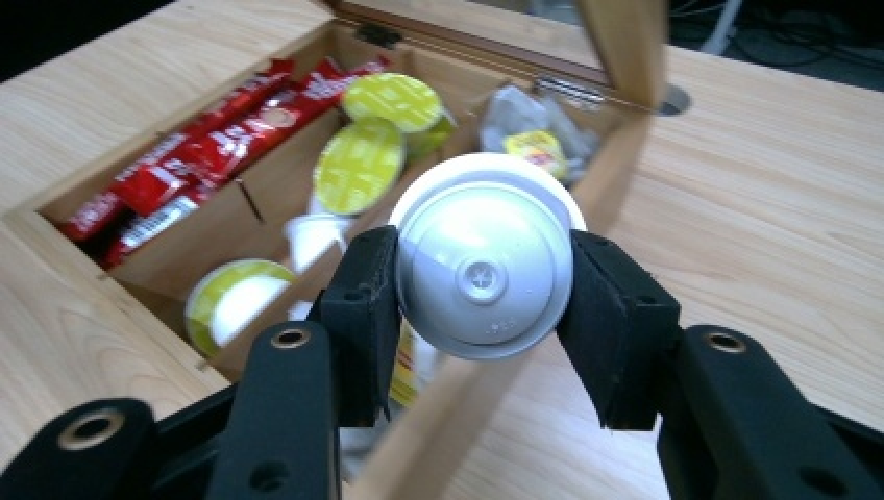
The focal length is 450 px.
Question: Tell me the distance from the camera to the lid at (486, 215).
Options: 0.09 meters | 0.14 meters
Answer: 0.09 meters

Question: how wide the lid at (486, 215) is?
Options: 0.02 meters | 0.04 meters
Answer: 0.04 meters

